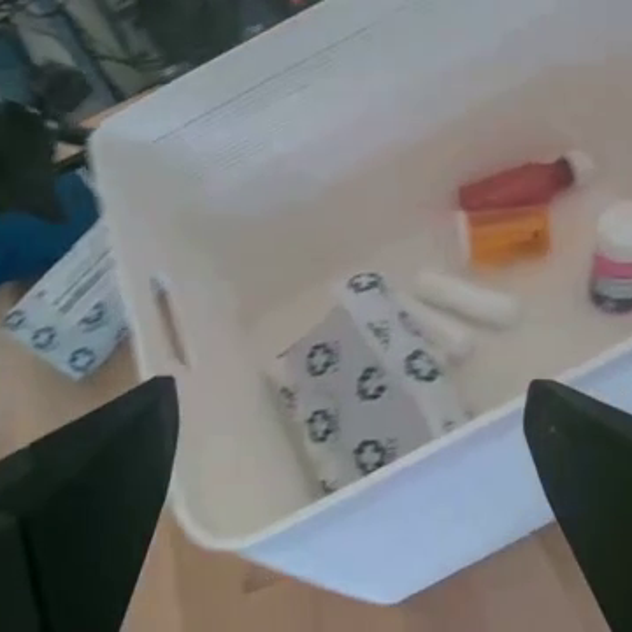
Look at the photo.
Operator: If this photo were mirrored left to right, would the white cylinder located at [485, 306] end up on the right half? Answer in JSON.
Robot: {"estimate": "no"}
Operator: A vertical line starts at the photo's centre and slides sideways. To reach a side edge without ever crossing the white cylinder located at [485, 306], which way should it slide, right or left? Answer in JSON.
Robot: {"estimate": "left"}
